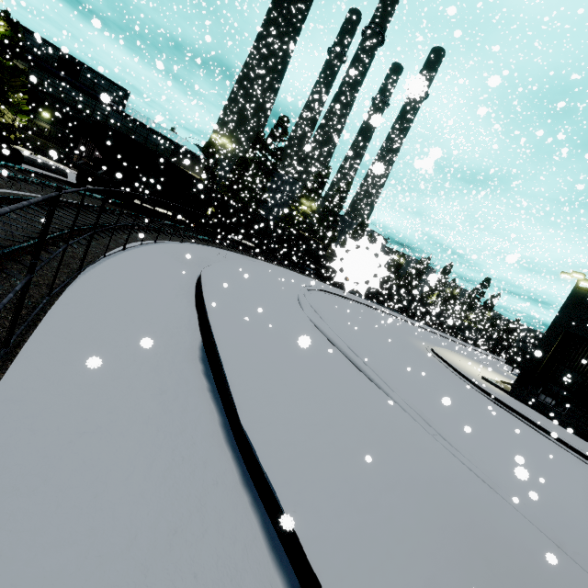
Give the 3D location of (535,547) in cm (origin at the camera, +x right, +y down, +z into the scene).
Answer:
(377, 395, 459)

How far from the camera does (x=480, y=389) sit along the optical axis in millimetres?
16938

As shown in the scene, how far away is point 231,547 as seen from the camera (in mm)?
2746

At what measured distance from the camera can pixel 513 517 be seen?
5121 millimetres

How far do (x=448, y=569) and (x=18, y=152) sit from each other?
23.8m

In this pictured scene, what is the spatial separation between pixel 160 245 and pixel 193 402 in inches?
461

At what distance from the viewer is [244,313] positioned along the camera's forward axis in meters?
9.32

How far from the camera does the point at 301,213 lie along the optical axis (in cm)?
4722

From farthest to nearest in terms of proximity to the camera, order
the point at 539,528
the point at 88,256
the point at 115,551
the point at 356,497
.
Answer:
1. the point at 88,256
2. the point at 539,528
3. the point at 356,497
4. the point at 115,551

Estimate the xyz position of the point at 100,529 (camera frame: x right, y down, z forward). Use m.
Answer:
(-1.55, 1.88, 2.35)

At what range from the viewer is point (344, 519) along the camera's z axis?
338cm

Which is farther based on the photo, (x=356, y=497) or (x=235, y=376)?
(x=235, y=376)

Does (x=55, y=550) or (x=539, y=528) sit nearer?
(x=55, y=550)

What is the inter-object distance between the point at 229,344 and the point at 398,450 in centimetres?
399

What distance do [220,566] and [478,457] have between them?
7.70 m

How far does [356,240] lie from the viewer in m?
60.5

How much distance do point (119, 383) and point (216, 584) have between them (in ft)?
8.74

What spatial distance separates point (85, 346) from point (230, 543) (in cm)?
343

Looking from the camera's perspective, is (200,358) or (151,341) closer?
(151,341)

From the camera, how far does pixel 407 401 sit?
845cm

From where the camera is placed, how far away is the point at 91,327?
197 inches

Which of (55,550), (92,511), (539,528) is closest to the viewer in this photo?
(55,550)

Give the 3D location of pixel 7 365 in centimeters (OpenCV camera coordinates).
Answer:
(-337, 84, 346)
